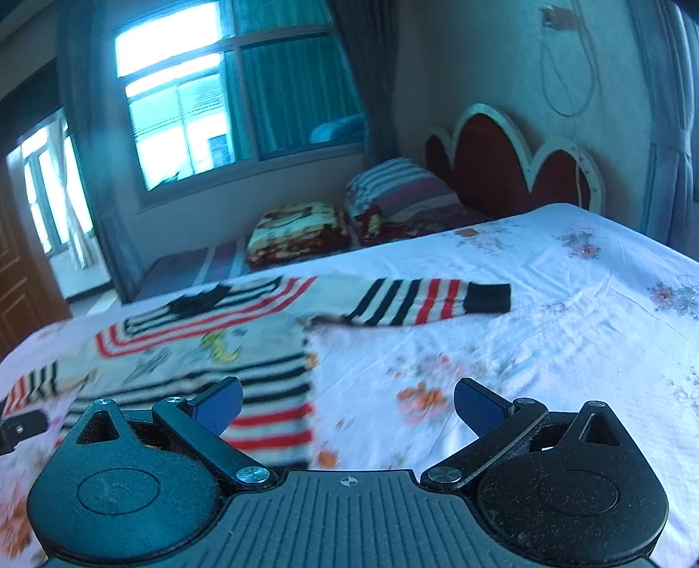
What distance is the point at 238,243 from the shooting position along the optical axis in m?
1.97

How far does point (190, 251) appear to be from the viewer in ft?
6.63

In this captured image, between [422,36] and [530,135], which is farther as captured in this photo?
[422,36]

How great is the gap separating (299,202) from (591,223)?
1789mm

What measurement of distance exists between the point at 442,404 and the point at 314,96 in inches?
91.41

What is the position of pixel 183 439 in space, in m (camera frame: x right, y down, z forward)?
(-0.041, 0.034, 0.067)

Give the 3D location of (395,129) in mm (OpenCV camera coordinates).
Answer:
(311, -1177, 1987)

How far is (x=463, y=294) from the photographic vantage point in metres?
0.54

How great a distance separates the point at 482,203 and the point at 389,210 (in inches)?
21.23

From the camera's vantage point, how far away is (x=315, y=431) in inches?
13.95

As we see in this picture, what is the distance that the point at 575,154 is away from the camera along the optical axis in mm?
909

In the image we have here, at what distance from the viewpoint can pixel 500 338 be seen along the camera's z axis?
43.9 centimetres

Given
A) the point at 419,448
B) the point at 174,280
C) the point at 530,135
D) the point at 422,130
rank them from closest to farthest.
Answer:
1. the point at 419,448
2. the point at 530,135
3. the point at 174,280
4. the point at 422,130

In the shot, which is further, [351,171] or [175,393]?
[351,171]

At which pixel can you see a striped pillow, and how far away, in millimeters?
(402, 188), 1579 millimeters

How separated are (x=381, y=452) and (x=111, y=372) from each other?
512 mm

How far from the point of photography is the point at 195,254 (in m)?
1.94

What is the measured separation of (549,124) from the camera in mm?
1024

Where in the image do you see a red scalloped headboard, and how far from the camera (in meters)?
(511, 162), 1.293 meters
